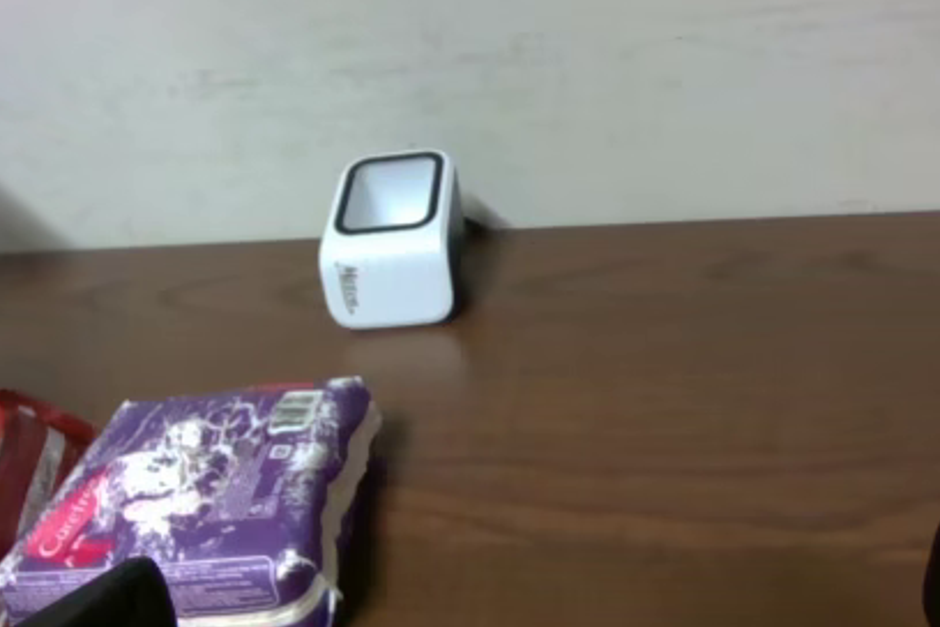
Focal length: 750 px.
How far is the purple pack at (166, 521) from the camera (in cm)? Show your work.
Physical span: about 12.4 cm
Edges: (33, 529), (348, 511)
Apparent span = sqrt((348 - 33)^2 + (529 - 511)^2) = 316 px
Distance from the camera = focal length * physical span / apparent span = 750 * 12.4 / 316 = 29.4 cm
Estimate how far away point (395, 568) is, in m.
0.330
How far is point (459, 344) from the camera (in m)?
0.486
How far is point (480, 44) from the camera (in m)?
0.563
